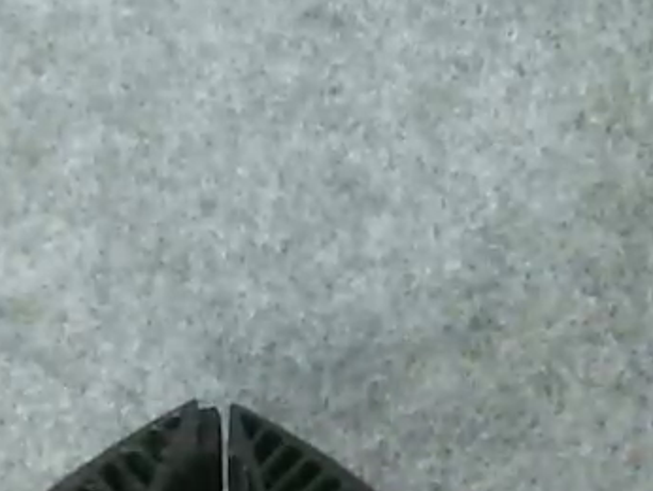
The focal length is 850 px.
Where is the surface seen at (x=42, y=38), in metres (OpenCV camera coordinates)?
(-0.046, -0.033, 0.139)

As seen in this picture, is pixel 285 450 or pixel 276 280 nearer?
pixel 285 450

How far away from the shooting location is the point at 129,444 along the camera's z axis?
0.369 feet

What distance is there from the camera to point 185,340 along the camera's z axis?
0.134 m

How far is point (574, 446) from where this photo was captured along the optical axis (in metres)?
0.138

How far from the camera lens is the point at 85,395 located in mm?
132

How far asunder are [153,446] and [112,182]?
45 millimetres

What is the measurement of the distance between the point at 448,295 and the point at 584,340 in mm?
23

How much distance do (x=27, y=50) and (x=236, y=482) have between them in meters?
0.077

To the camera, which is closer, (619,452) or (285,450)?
(285,450)

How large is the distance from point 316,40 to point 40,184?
0.050 m

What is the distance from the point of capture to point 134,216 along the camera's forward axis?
136 millimetres

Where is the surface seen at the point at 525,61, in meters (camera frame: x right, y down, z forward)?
(0.033, -0.030, 0.147)

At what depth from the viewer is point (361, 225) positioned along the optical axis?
140 millimetres

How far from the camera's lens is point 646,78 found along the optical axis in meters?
0.149

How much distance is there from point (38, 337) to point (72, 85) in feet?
0.133

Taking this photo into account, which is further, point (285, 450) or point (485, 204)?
point (485, 204)

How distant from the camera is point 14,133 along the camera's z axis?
136 millimetres

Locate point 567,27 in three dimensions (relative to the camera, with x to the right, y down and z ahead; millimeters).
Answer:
(39, -36, 148)

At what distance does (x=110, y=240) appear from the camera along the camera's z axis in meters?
0.135
